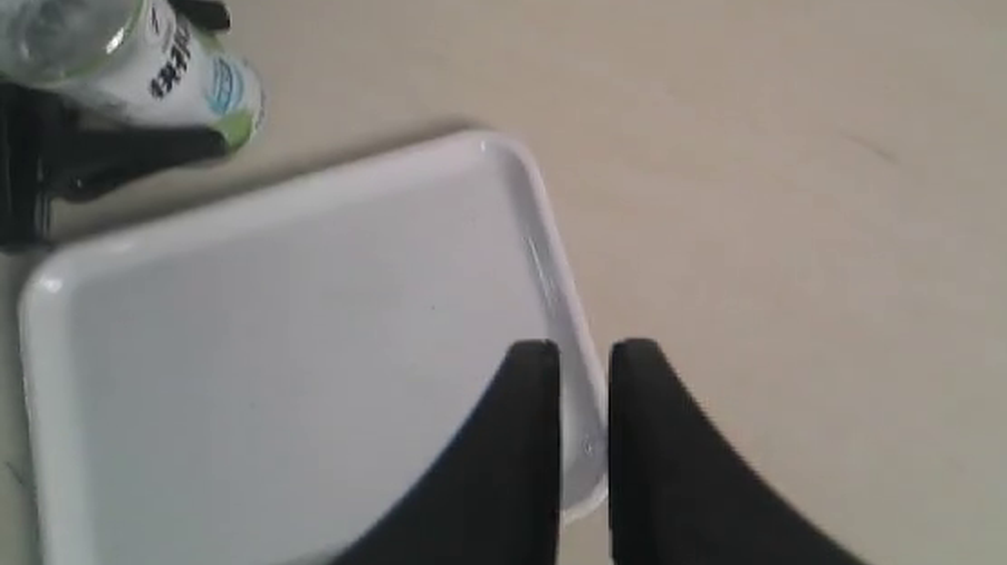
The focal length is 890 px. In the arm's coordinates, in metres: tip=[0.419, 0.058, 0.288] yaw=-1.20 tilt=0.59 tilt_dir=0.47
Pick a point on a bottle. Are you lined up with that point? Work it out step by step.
Bottle: at (162, 67)
Going straight down, the gripper lands at: (608, 381)
Offset right in the image ≈ -0.179 m
Offset up in the image ≈ 0.121 m
Image right, in the arm's axes = (cos(yaw), sin(yaw)) = (cos(-1.20), sin(-1.20)) = (0.362, -0.932)
Image up, in the arm's axes = (-sin(yaw), cos(yaw)) = (0.932, 0.362)
Move = offset right × image right + offset up × image up = -0.179 × (0.362, -0.932) + 0.121 × (0.932, 0.362) = (0.048, 0.211) m
Goal = tip + move = (0.419, 0.058) + (0.048, 0.211) = (0.467, 0.269) m
Distance to move = √(0.048² + 0.211²) = 0.216 m
Lined up (within 0.02 m)? 0.216 ≥ 0.02, so no
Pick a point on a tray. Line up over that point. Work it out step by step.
Tray: at (272, 355)
Going straight down, the gripper lands at: (608, 381)
Offset right in the image ≈ -0.162 m
Offset up in the image ≈ 0.009 m
Image right, in the arm's axes = (cos(yaw), sin(yaw)) = (cos(-1.20), sin(-1.20)) = (0.362, -0.932)
Image up, in the arm's axes = (-sin(yaw), cos(yaw)) = (0.932, 0.362)
Move = offset right × image right + offset up × image up = -0.162 × (0.362, -0.932) + 0.009 × (0.932, 0.362) = (-0.050, 0.154) m
Goal = tip + move = (0.419, 0.058) + (-0.050, 0.154) = (0.369, 0.212) m
Distance to move = √((-0.050)² + 0.154²) = 0.162 m
Lined up before moving (within 0.02 m)? 0.162 ≥ 0.02, so no
